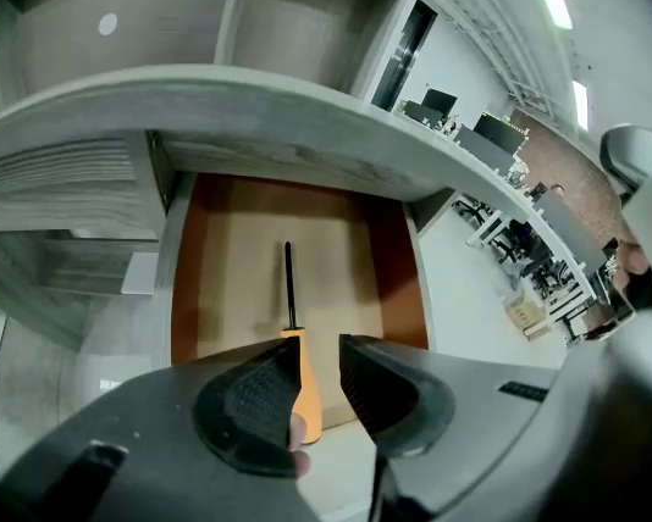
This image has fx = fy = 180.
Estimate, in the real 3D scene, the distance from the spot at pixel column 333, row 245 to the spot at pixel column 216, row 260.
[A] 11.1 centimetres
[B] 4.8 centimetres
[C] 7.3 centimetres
[A] 11.1 centimetres
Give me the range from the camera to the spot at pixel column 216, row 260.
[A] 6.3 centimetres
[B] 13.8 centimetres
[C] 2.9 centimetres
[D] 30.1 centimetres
[B] 13.8 centimetres
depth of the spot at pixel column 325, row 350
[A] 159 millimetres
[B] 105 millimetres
[A] 159 millimetres
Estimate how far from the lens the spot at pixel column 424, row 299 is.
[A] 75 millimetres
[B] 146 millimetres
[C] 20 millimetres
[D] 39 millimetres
[B] 146 millimetres
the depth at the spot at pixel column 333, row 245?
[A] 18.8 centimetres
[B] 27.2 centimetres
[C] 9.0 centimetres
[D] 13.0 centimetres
[A] 18.8 centimetres
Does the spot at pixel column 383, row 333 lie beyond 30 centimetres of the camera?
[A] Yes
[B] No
[B] No
